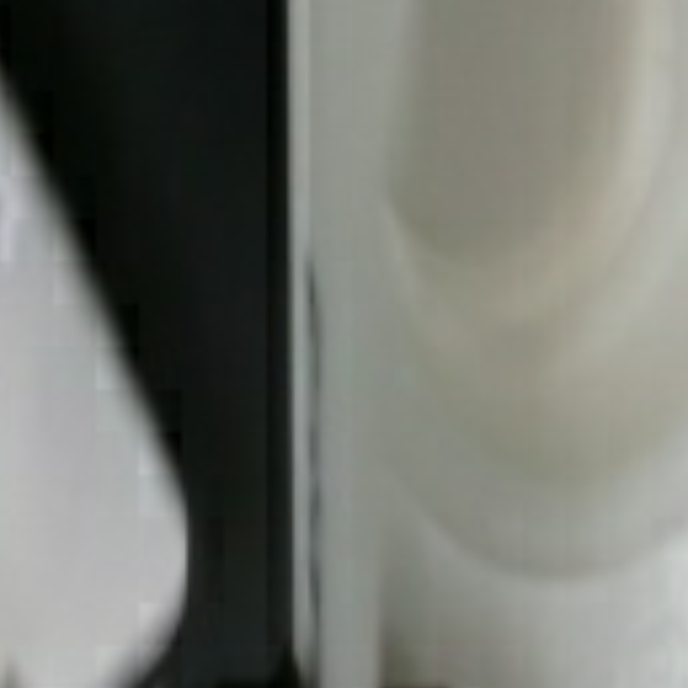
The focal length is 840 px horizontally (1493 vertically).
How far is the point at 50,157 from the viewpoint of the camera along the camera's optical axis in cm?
15.3

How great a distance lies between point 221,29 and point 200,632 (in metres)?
0.072

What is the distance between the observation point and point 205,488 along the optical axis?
0.172m

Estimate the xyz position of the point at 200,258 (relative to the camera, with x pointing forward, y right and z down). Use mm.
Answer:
(162, -28, -9)

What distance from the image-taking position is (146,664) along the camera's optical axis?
178 millimetres

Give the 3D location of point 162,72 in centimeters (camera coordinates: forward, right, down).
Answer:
(15.4, -3.4, -2.8)

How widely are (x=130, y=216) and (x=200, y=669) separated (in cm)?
5.8

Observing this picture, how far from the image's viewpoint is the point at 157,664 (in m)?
0.178

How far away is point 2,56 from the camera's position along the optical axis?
0.485ft

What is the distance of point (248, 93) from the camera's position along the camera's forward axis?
15.5 centimetres

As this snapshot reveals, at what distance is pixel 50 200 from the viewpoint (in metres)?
0.154

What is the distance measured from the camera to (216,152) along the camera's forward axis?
157mm

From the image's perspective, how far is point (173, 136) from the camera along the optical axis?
156mm

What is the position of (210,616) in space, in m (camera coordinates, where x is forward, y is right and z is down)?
(0.178, -0.028, 0.033)
